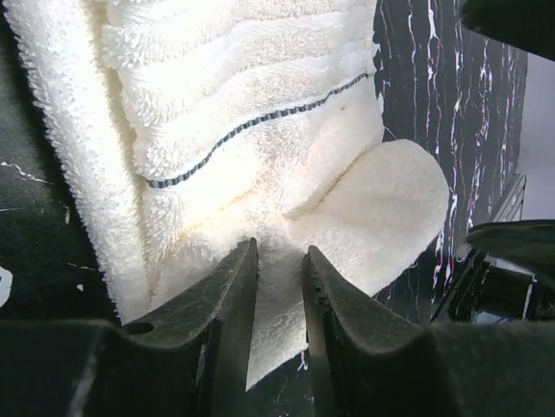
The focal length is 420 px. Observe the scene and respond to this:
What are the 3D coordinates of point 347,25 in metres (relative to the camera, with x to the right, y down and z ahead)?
(0.028, -0.073, 0.165)

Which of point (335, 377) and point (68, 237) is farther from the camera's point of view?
point (68, 237)

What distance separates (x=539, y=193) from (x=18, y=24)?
0.821 metres

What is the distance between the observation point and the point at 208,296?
98 mm

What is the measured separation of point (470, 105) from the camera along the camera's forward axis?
405mm

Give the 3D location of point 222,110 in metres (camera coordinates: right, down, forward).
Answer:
(-0.017, -0.031, 0.130)

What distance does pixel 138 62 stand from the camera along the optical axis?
0.327 feet

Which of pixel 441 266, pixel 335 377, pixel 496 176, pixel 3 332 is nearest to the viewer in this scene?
pixel 3 332

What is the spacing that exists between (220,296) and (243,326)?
33 mm

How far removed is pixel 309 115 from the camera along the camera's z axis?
159mm

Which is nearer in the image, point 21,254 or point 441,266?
point 21,254

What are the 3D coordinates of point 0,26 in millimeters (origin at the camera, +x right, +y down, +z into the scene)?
(-64, -42, 95)

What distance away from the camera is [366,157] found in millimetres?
198

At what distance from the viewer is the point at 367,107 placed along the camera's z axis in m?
0.205

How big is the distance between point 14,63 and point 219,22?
5.4 cm

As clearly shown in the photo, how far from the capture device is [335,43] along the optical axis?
0.161 meters

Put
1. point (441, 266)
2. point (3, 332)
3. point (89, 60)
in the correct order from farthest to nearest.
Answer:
point (441, 266) > point (89, 60) > point (3, 332)

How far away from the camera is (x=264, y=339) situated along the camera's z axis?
0.488ft

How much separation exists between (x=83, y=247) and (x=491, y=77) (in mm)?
474

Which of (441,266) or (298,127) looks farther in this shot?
(441,266)

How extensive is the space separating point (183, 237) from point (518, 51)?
58.6cm

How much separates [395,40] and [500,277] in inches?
15.39

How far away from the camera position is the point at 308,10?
145mm
